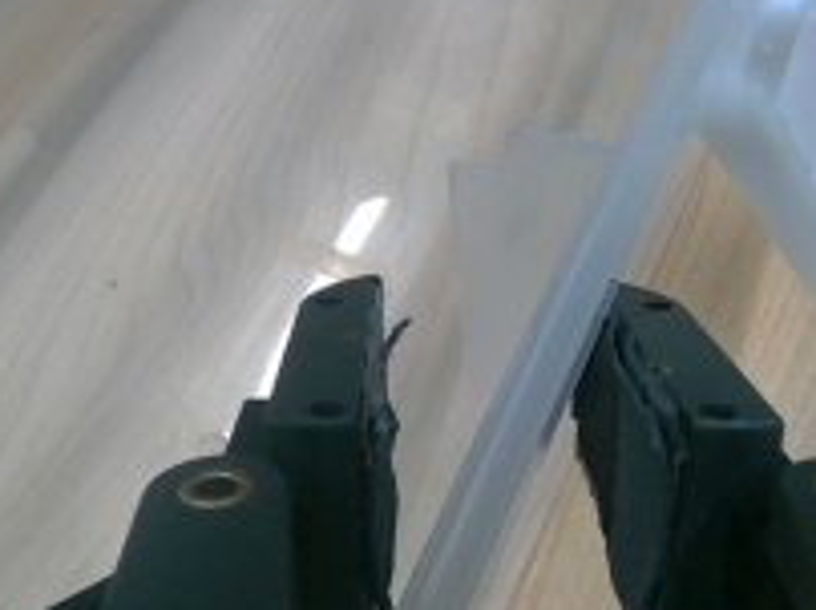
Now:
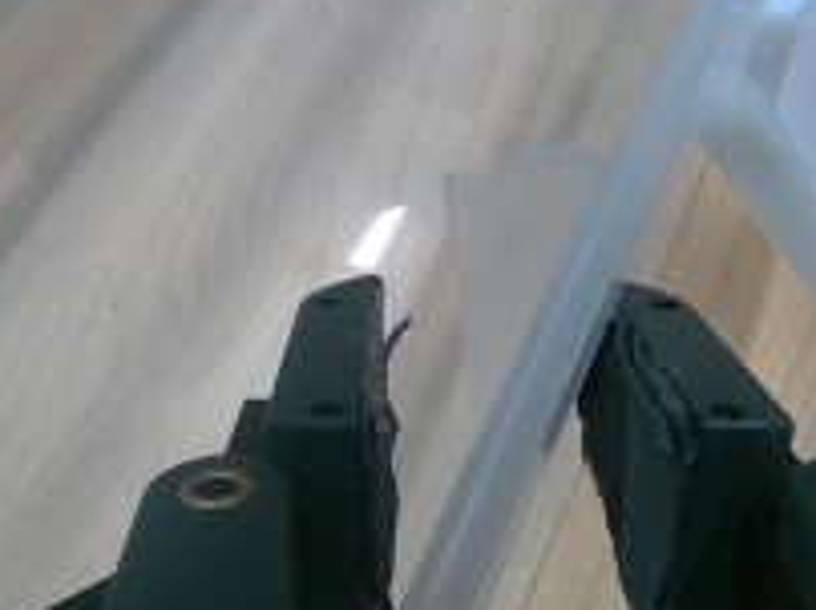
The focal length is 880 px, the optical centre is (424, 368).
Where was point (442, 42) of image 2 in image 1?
[447, 28]
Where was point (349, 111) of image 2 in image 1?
[355, 94]
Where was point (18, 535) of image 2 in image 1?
[23, 510]
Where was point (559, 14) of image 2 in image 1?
[563, 2]
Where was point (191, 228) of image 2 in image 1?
[197, 207]
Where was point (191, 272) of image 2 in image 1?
[198, 251]
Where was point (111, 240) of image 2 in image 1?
[116, 218]
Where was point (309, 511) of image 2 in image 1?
on the gripper
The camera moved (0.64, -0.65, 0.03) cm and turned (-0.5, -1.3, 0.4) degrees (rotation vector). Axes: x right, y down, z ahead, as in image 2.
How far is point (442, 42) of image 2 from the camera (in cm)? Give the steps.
In image 1: (447, 28)
Lens distortion: small
Without the rotation = (447, 28) rotated by (0.5, 1.3, -0.4) degrees = (465, 19)
Disparity in x = 465 − 442 = 23 px
Pixels from centre = 465 − 424 = 41 px
Depth = (focal length × move right − pixels from centre × move ahead) ÷ disparity = (880 × 0.64 − 41 × 0.03) ÷ 23 = (563.2 − 1.23) ÷ 23 = 561.97 ÷ 23 = 24.4 cm
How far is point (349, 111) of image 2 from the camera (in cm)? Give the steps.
In image 1: (355, 94)
Lens distortion: small
Without the rotation = (355, 94) rotated by (0.5, 1.3, -0.4) degrees = (373, 86)
Disparity in y = 86 − 111 = -25 px
Pixels from centre = 86 − 368 = -282 px
Depth = (focal length × move down − pixels from centre × move ahead) ÷ disparity = (880 × (-0.65) − (-282) × 0.03) ÷ (-25) = (-572 − (-8.46)) ÷ (-25) = -563.54 ÷ (-25) = 22.5 cm
